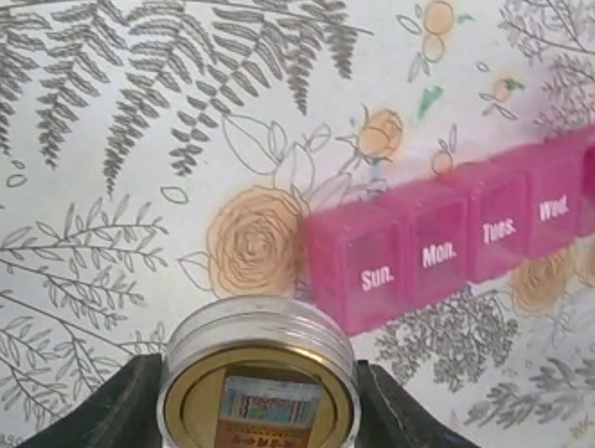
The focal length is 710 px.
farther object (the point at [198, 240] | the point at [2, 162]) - The point at [198, 240]
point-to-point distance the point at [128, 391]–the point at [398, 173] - 16.0 centimetres
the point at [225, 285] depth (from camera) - 23.0 centimetres
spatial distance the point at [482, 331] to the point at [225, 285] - 13.1 centimetres
